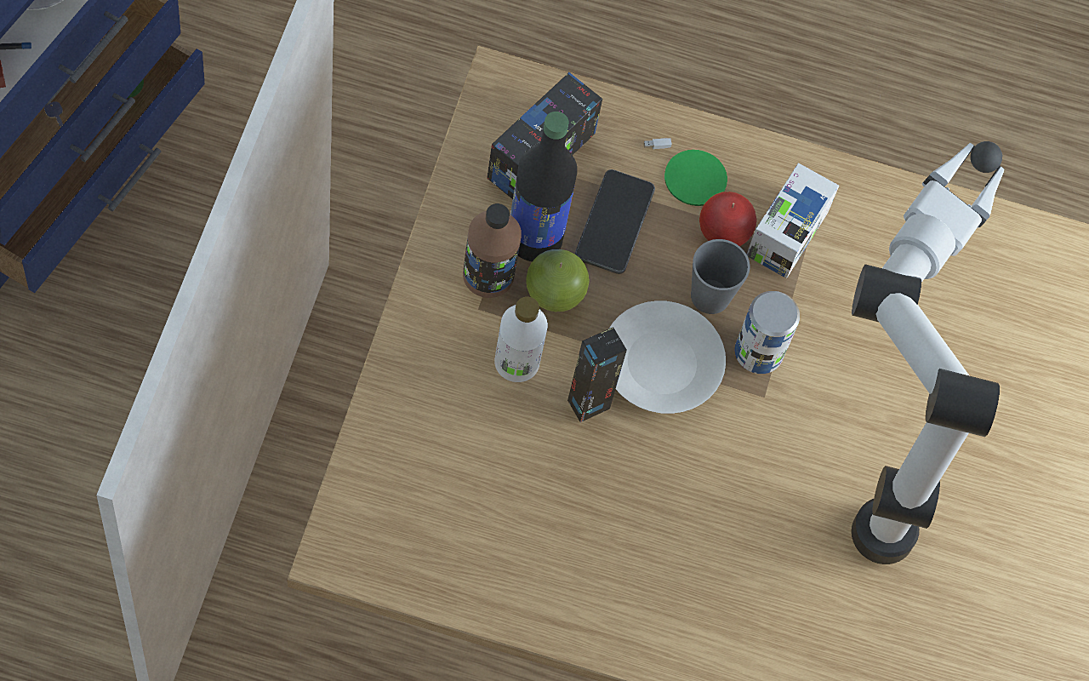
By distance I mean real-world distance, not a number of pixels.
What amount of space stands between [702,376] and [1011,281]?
1.527 ft

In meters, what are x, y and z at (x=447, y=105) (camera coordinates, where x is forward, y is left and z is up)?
(4.157, 0.176, 0.424)

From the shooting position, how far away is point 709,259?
10.073 feet

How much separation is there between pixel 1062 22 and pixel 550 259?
1725mm

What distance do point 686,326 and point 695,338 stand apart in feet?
0.067

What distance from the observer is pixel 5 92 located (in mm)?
3508

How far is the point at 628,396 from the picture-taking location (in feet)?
9.868

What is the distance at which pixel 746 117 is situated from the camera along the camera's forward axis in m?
4.204

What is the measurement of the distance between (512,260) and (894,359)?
0.534 m

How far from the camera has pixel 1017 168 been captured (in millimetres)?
4211

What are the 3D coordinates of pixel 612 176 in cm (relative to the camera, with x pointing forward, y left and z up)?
(316.4, -9.3, 22.5)

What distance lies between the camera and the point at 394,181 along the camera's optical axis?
407.9 cm

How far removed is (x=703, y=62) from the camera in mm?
4248

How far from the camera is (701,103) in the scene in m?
4.209

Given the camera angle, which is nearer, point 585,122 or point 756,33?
point 585,122

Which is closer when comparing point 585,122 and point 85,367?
point 585,122
